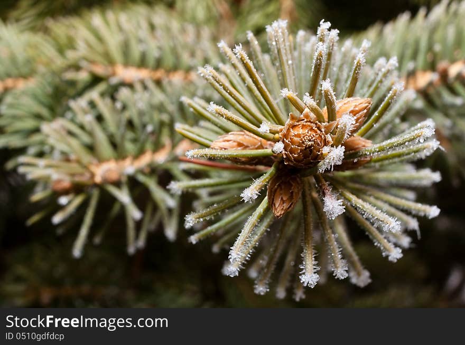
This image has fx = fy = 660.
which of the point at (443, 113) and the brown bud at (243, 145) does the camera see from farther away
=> the point at (443, 113)
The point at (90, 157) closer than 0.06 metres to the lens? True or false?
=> false
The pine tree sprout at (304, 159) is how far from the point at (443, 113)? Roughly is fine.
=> approx. 0.07 metres
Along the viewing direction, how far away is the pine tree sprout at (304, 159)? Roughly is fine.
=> approx. 0.11 metres
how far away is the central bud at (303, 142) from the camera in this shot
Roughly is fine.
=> approx. 0.11 metres
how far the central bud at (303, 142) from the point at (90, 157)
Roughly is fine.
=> approx. 0.07 metres
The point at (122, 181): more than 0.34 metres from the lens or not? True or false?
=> false
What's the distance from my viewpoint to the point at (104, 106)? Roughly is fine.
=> approx. 0.16 metres
